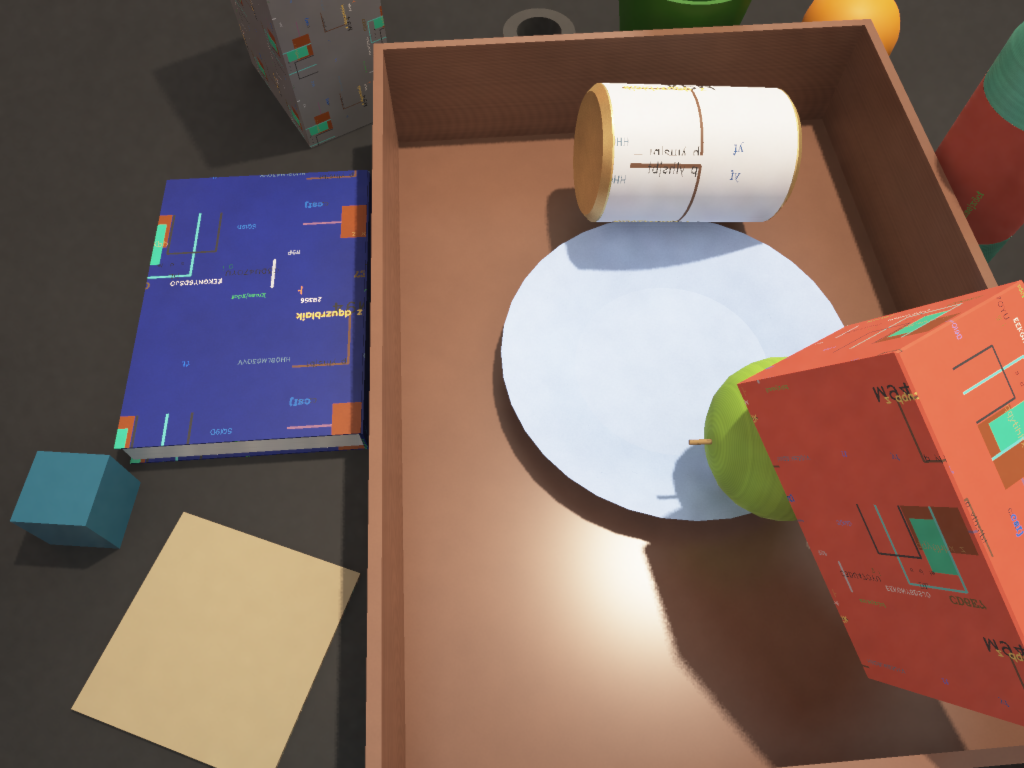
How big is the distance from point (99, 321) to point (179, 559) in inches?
6.33

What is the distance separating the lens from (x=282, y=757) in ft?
1.100

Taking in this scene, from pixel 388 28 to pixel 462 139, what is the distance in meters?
0.132

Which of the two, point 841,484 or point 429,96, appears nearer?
point 841,484

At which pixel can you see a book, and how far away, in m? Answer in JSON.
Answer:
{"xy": [254, 320], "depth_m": 0.422}

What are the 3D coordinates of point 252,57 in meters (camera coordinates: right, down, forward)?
(-0.183, -0.231, 0.540)

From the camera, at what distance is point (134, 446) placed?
1.265 ft

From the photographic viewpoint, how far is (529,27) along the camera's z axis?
55.6 cm

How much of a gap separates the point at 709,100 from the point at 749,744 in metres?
0.315

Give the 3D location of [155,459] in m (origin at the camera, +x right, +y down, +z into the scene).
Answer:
(-0.188, 0.040, 0.402)

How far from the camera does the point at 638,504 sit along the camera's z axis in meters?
0.368

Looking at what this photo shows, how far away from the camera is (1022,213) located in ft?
1.323

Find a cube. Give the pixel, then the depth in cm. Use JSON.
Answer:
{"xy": [76, 500], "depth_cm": 35.5}

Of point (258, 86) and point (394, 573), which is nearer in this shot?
point (394, 573)

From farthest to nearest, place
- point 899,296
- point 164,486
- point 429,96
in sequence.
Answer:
1. point 429,96
2. point 899,296
3. point 164,486

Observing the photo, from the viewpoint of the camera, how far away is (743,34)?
459mm

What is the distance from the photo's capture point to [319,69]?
1.539 ft

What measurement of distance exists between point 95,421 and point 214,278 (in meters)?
0.100

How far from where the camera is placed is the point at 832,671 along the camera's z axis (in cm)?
35.0
